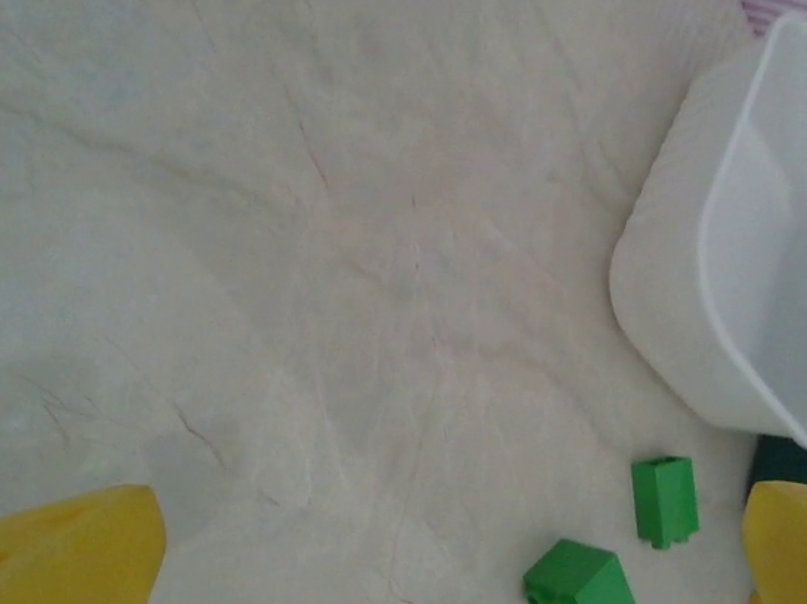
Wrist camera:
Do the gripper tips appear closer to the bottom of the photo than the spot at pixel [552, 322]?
yes
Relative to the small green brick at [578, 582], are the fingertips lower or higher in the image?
higher
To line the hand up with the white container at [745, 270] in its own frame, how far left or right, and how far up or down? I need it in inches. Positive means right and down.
[7.9, 3.3]
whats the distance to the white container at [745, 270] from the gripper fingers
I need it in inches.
14.3
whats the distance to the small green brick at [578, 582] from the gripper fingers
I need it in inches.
6.8
